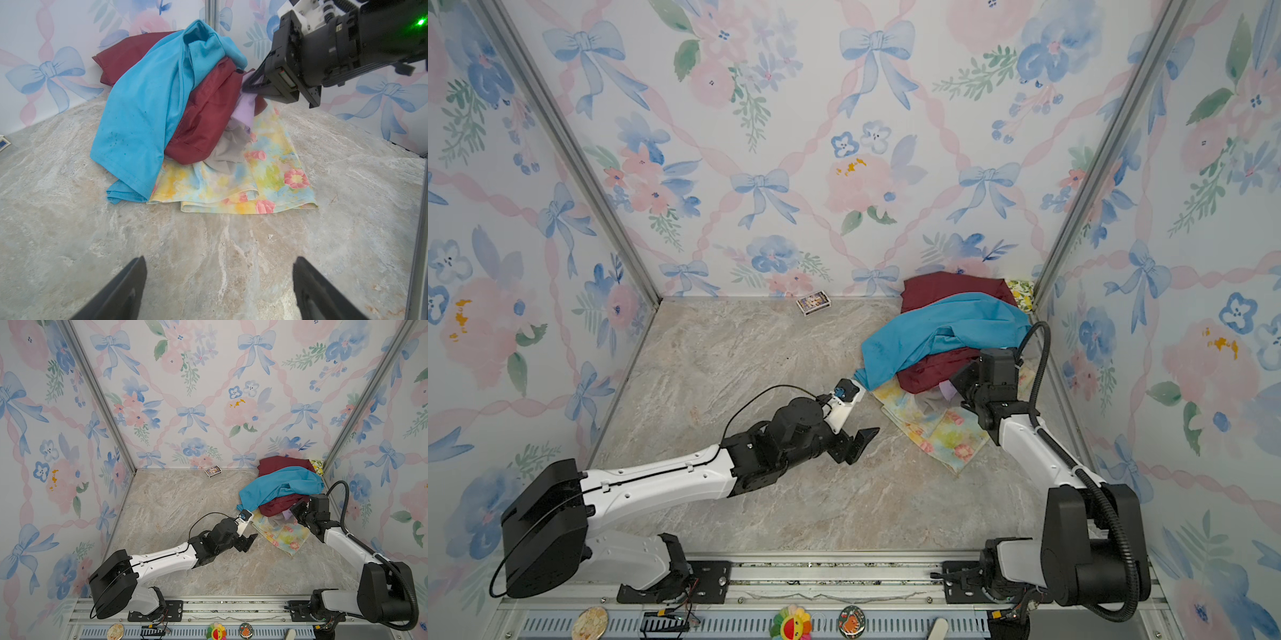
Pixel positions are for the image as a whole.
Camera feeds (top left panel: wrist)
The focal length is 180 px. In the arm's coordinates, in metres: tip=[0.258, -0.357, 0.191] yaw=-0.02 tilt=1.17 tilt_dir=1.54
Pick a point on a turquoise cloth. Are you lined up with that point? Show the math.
Turquoise cloth: pixel (144, 110)
Going straight down, the gripper lands at: (213, 303)
Offset right in the image ≈ -0.124 m
Offset up in the image ≈ 0.251 m
Image right, in the arm's axes = (cos(yaw), sin(yaw)) = (cos(-0.02), sin(-0.02)) = (1.000, -0.020)
Image up, in the arm's axes = (-sin(yaw), cos(yaw)) = (0.020, 1.000)
Move = offset right × image right + offset up × image up = -0.124 × (1.000, -0.020) + 0.251 × (0.020, 1.000) = (-0.119, 0.253) m
Goal = tip + move = (0.258, -0.357) + (-0.119, 0.253) = (0.139, -0.104) m
Distance to move = √((-0.119)² + 0.253²) = 0.280 m
Lined up (within 0.02 m)? 0.280 ≥ 0.02, so no
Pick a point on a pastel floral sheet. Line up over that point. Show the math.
Pastel floral sheet: pixel (272, 177)
Going straight down, the gripper lands at: (213, 303)
Offset right in the image ≈ 0.111 m
Offset up in the image ≈ 0.183 m
Image right, in the arm's axes = (cos(yaw), sin(yaw)) = (cos(-0.02), sin(-0.02)) = (1.000, -0.020)
Image up, in the arm's axes = (-sin(yaw), cos(yaw)) = (0.020, 1.000)
Move = offset right × image right + offset up × image up = 0.111 × (1.000, -0.020) + 0.183 × (0.020, 1.000) = (0.115, 0.181) m
Goal = tip + move = (0.258, -0.357) + (0.115, 0.181) = (0.373, -0.176) m
Distance to move = √(0.115² + 0.181²) = 0.214 m
Lined up before the move (within 0.02 m)? 0.214 ≥ 0.02, so no
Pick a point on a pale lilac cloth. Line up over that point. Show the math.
Pale lilac cloth: pixel (244, 110)
Going straight down, the gripper lands at: (213, 303)
Offset right in the image ≈ 0.045 m
Offset up in the image ≈ 0.226 m
Image right, in the arm's axes = (cos(yaw), sin(yaw)) = (cos(-0.02), sin(-0.02)) = (1.000, -0.020)
Image up, in the arm's axes = (-sin(yaw), cos(yaw)) = (0.020, 1.000)
Move = offset right × image right + offset up × image up = 0.045 × (1.000, -0.020) + 0.226 × (0.020, 1.000) = (0.050, 0.225) m
Goal = tip + move = (0.258, -0.357) + (0.050, 0.225) = (0.308, -0.132) m
Distance to move = √(0.050² + 0.225²) = 0.230 m
Lined up before the move (within 0.02 m)? 0.230 ≥ 0.02, so no
